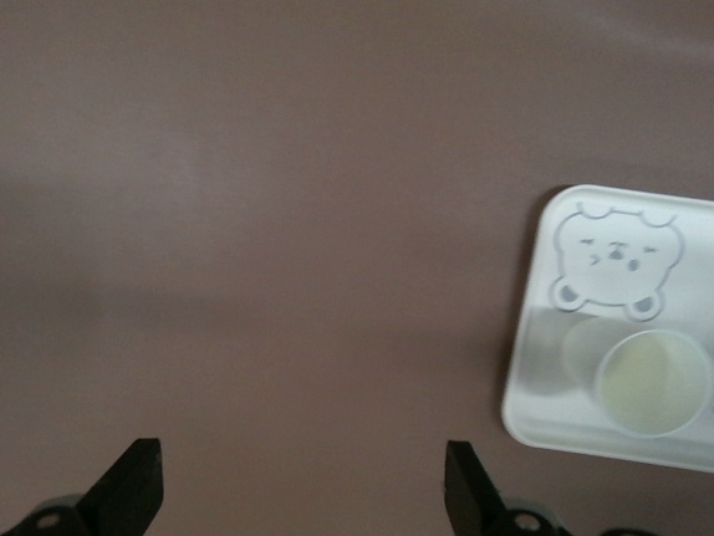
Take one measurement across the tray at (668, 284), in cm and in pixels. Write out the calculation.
Physical size ≈ 22.1 cm
Edges: (612, 456), (650, 194)
Size in pixels = √((650 − 612)² + (456 − 194)²) = 265 px
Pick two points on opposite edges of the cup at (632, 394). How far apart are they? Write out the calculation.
Physical size ≈ 7.3 cm
Edges: (625, 433), (644, 329)
Size in pixels = √((644 − 625)² + (433 − 329)²) = 106 px
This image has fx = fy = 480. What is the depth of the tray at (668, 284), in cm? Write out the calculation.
Distance = focal length × physical size / size in pixels = 480 × 22.1 / 265 = 40.0 cm
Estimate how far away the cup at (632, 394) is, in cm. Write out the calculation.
Distance = focal length × physical size / size in pixels = 480 × 7.3 / 106 = 33.1 cm
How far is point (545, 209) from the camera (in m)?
0.38
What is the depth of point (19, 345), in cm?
43.3
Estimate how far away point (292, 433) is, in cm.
43.1
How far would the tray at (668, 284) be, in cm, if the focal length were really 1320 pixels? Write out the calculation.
Distance = focal length × physical size / size in pixels = 1320 × 22.1 / 265 = 110.1 cm
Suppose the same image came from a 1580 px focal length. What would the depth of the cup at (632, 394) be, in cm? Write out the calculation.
Distance = focal length × physical size / size in pixels = 1580 × 7.3 / 106 = 108.8 cm
